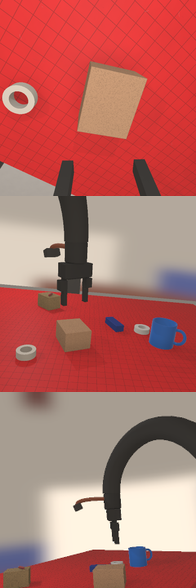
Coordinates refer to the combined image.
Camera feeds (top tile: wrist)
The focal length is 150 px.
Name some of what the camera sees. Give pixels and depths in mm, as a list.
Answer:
- box (110, 100): 222 mm

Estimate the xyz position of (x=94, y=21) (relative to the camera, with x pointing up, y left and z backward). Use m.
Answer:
(0.123, 0.006, -0.238)

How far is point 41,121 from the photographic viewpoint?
0.292 m

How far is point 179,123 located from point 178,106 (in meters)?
0.040

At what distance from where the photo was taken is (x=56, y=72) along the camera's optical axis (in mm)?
261

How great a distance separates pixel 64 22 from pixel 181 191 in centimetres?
47.9

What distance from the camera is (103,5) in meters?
0.231

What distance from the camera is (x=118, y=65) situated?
266 millimetres

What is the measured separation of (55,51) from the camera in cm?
24.9

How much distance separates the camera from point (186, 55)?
270 millimetres

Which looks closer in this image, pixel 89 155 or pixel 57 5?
pixel 57 5

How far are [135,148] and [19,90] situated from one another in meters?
0.262

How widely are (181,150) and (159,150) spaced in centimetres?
5.3

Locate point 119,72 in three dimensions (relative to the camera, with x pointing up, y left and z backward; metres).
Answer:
(0.035, -0.030, -0.209)

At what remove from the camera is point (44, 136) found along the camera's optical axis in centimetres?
30.5

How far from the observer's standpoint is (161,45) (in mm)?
260
